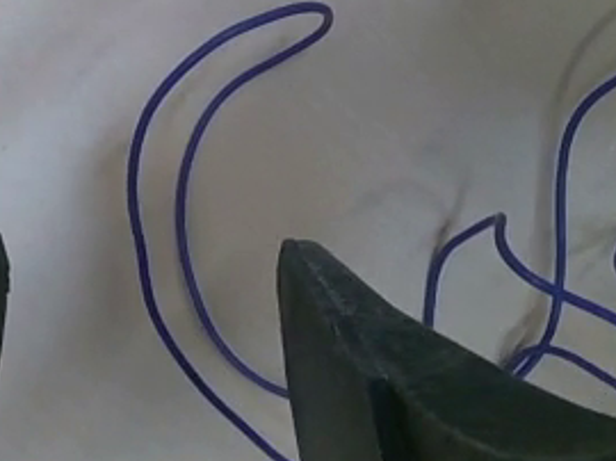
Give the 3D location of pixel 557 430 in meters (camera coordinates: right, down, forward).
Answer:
(0.019, 0.016, 0.075)

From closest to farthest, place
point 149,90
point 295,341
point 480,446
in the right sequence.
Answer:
point 480,446 < point 295,341 < point 149,90

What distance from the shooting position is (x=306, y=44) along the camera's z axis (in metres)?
0.185

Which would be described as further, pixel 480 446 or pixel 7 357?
pixel 7 357

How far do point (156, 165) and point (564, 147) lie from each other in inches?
3.37

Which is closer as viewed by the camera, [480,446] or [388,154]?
[480,446]

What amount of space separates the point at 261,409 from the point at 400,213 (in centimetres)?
5.3

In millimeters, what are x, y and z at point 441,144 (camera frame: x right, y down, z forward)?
(27, -18, 193)

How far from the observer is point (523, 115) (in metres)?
0.193

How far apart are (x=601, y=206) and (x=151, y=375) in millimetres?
103

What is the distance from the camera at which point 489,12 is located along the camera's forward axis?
7.39 inches

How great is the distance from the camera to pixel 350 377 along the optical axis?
97 millimetres

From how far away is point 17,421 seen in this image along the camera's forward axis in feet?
0.646

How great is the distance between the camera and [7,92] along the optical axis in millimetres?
181

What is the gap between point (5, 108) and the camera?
181mm

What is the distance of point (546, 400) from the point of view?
0.283 feet

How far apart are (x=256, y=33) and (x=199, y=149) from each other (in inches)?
1.07

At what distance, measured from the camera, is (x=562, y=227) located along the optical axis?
7.85 inches

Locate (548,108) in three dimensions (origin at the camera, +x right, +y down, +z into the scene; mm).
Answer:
(49, -26, 194)

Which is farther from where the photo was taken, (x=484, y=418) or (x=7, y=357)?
(x=7, y=357)

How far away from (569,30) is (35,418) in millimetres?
142

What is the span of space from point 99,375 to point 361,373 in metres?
0.118

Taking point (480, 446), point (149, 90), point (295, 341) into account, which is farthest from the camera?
point (149, 90)
